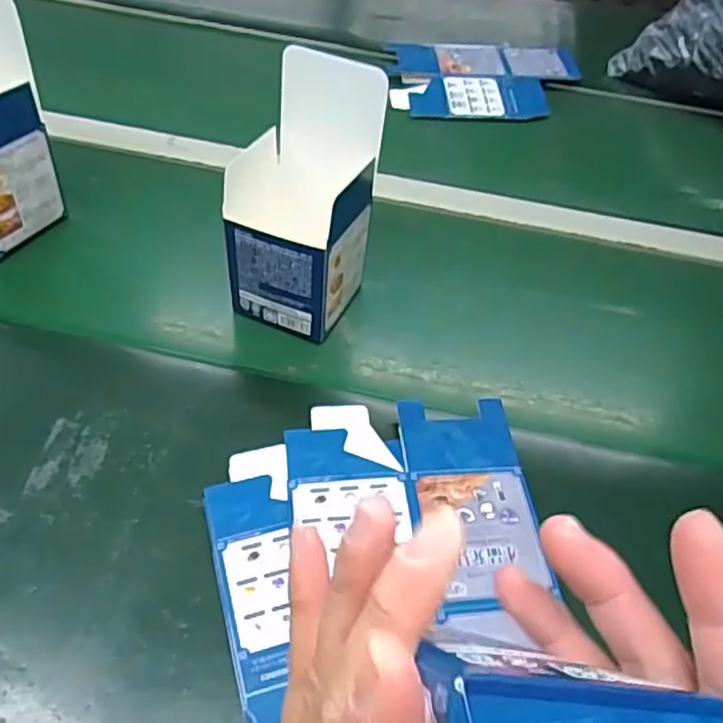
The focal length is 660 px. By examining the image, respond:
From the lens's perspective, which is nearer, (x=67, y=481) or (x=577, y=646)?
(x=577, y=646)

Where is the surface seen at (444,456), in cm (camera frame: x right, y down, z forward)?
(5.6, 6.4, 44.5)

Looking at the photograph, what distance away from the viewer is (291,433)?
1.454 feet

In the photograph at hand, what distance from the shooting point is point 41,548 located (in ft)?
1.278

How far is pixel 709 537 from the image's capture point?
0.161 m

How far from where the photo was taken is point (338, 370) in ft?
1.641

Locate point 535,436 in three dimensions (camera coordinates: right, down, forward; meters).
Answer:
(0.126, 0.055, 0.475)

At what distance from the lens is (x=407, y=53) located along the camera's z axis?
0.798m

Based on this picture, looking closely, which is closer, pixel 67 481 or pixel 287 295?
pixel 67 481

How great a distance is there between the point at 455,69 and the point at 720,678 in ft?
2.475

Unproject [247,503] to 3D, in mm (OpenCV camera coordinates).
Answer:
(-72, 90, 414)

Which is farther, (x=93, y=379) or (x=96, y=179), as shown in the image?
(x=96, y=179)

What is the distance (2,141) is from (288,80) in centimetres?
22.4

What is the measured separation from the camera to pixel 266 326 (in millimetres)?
522

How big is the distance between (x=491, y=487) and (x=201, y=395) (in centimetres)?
21.2

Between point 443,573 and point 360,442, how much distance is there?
1.019 feet

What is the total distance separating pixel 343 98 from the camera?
0.453 meters

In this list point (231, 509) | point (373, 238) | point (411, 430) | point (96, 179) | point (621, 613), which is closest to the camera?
point (621, 613)

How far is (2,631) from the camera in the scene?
1.175 ft

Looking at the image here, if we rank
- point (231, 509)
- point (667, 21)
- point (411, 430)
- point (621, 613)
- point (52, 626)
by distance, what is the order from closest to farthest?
point (621, 613), point (52, 626), point (231, 509), point (411, 430), point (667, 21)

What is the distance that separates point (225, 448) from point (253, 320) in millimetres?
124

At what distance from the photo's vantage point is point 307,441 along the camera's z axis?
440 mm

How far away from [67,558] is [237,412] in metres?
0.139
